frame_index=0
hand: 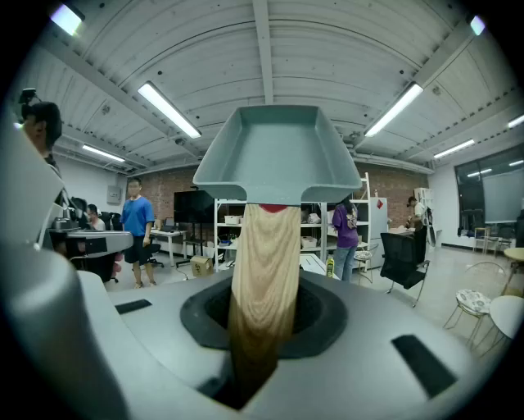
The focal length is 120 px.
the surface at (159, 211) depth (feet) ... 10.5
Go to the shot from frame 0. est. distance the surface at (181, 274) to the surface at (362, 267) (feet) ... 11.9
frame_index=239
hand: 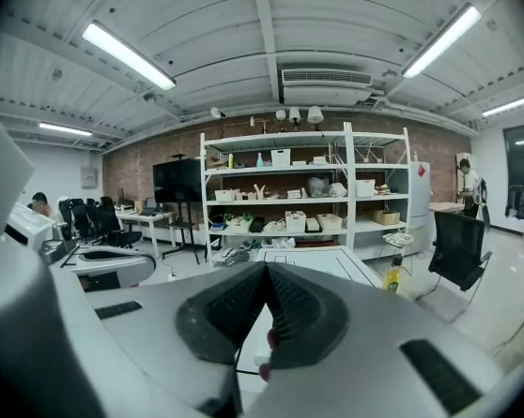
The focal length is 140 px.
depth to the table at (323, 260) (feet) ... 2.5
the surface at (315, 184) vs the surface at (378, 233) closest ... surface at (315, 184)
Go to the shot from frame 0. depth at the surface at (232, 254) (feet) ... 9.0
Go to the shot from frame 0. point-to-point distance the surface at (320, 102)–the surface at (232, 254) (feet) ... 11.2
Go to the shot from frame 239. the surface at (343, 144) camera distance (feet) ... 6.3
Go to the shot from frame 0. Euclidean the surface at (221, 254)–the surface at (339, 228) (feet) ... 8.1
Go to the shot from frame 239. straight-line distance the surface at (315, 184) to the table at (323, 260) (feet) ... 4.0
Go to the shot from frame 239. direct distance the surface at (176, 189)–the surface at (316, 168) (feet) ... 7.4
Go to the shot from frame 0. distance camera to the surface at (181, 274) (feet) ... 6.6
